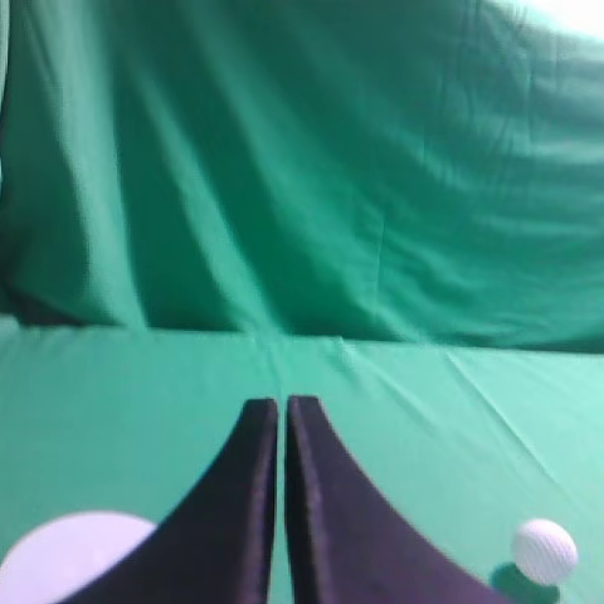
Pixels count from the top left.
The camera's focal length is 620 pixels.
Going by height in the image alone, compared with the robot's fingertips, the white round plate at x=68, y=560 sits lower.
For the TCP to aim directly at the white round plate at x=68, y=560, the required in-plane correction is 12.8 cm left and 21.9 cm down.
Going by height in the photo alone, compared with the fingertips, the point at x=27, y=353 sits higher.
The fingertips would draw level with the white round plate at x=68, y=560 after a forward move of 18.8 cm.
